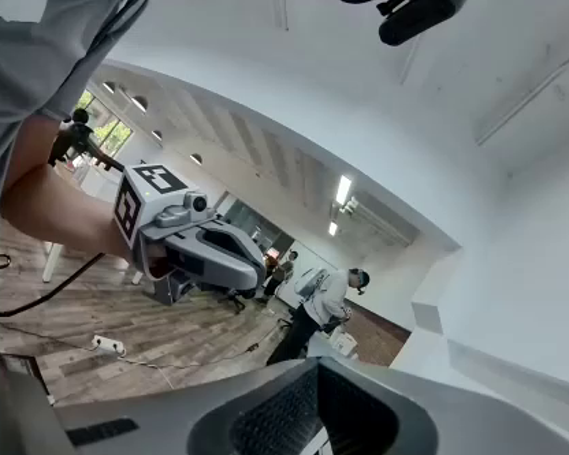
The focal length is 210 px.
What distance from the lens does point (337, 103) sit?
159.6 centimetres

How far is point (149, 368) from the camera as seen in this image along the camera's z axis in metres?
1.24

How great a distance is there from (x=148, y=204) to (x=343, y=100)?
6.102 ft

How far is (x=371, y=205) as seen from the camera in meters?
3.27

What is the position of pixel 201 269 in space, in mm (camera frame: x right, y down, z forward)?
(-75, 36, 181)

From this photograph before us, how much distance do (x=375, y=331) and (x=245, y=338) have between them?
1844 mm

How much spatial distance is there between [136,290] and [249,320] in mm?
1958

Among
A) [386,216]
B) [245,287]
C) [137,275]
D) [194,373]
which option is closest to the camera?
[245,287]

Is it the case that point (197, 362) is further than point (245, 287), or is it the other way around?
point (197, 362)

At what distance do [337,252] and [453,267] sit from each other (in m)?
3.86

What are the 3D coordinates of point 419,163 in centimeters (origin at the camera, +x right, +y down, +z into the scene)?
(100.1, -52.9, 137.8)

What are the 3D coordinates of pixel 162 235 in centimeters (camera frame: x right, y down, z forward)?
(-11.4, 0.5, 18.5)

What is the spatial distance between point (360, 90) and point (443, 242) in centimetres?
145.5

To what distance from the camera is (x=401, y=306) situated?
6.249ft

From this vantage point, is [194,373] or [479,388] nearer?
[479,388]

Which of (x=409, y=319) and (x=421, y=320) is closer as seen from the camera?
(x=421, y=320)

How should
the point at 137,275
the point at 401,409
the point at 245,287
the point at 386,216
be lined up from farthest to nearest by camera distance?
the point at 386,216, the point at 137,275, the point at 245,287, the point at 401,409

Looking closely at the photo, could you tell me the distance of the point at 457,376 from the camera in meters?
0.77

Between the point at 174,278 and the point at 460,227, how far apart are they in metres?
1.72

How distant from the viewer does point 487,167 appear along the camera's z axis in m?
1.29

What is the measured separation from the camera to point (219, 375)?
164.7cm

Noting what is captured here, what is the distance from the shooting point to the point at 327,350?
1.83 metres

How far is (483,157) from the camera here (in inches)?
51.60
